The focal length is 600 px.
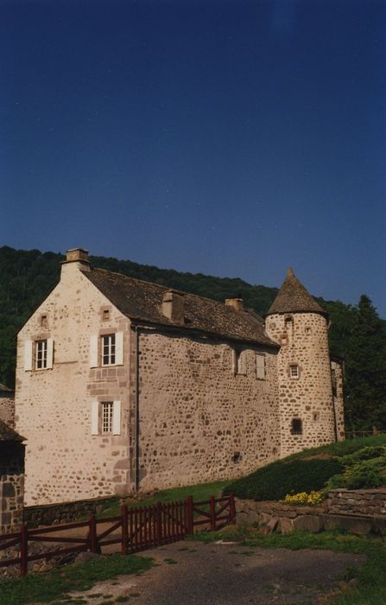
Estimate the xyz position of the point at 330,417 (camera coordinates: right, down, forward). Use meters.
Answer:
(6.64, 5.57, 29.09)

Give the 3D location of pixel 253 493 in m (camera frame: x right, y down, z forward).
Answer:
(1.64, 5.19, 16.33)

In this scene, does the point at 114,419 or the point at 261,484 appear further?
the point at 114,419

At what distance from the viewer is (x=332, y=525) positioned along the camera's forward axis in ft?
46.3

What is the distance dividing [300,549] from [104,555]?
419cm

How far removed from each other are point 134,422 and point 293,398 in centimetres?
1052

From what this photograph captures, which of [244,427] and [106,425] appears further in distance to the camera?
[244,427]

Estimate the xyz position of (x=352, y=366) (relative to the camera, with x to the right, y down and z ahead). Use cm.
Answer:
(1137, 458, 4284)

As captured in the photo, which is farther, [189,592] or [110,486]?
[110,486]

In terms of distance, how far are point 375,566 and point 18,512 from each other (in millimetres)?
8937

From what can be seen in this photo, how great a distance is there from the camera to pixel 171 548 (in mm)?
13672

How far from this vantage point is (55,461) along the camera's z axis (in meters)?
23.0

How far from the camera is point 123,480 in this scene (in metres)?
20.8

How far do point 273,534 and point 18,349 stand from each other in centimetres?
1504

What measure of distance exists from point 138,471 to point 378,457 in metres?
8.35

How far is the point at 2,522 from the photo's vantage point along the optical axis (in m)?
14.4

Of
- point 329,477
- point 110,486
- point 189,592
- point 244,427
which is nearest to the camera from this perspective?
point 189,592

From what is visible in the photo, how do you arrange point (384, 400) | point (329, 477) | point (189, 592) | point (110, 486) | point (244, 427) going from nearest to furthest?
1. point (189, 592)
2. point (329, 477)
3. point (110, 486)
4. point (244, 427)
5. point (384, 400)

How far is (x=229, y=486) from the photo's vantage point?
17625mm

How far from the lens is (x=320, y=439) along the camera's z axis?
93.9ft

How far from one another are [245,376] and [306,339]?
4.02 m

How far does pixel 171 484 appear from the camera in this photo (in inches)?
883

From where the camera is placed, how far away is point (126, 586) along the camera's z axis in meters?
10.5
